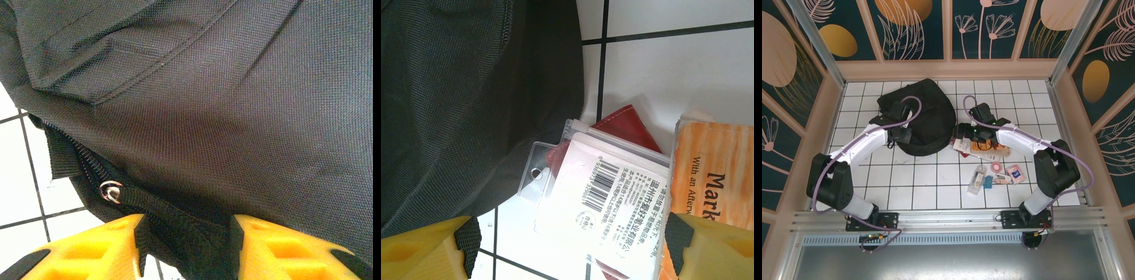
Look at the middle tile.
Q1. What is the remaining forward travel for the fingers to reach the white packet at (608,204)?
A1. ~5.1 cm

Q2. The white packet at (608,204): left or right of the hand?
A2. right

